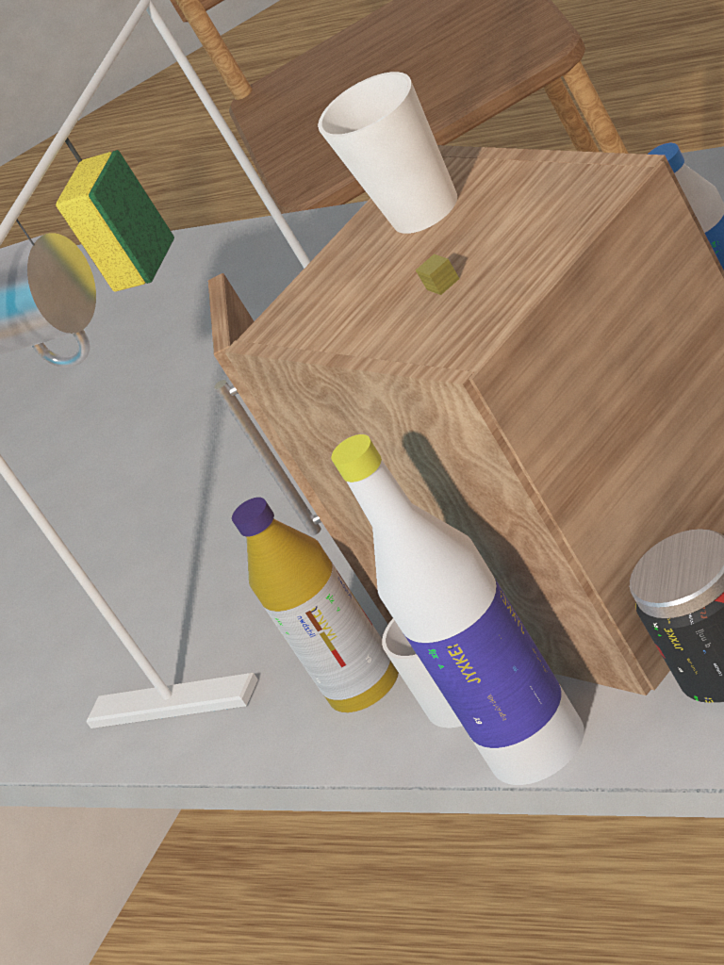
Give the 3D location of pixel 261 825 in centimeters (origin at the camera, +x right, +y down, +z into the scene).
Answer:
(-12.1, 41.3, 337.7)

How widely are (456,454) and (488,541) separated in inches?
3.67

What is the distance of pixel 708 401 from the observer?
2.057m

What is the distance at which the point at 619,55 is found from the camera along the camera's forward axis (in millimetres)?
4433

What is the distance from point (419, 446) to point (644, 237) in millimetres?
218

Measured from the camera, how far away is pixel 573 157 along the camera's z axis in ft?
6.761

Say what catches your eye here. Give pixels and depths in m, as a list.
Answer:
- bottle (463,628): 1.960 m
- jar (685,609): 1.955 m

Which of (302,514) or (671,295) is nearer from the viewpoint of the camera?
(671,295)

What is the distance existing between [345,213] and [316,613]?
79.6cm

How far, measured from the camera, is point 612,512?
2.004 metres

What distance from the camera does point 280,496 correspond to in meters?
2.505

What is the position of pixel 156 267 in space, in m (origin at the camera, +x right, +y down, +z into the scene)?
(-0.172, -0.180, 2.348)

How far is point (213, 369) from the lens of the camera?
2.740m

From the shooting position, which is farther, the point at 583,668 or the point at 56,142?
the point at 56,142

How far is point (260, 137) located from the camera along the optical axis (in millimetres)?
3718

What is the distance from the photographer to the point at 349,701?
2204 mm

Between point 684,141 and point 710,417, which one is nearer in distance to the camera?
point 710,417

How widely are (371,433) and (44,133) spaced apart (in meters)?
3.347
